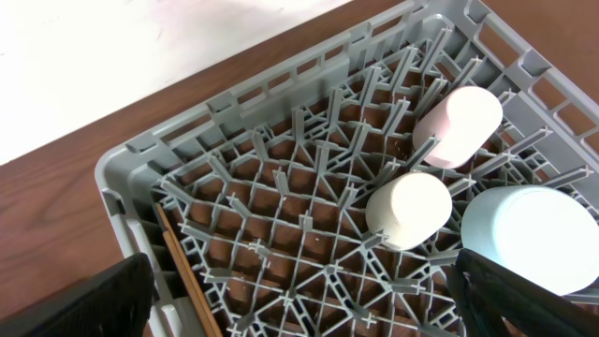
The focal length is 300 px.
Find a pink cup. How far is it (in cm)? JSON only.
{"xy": [459, 126], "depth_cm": 31.0}
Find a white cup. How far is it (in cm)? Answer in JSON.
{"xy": [409, 211], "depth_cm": 27.8}
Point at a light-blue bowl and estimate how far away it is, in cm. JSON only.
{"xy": [529, 235], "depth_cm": 27.3}
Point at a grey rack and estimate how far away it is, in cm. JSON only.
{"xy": [282, 159], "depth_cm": 40.2}
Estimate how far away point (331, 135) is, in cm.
41.2
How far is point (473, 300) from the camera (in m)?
0.085
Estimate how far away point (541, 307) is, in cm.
6.2
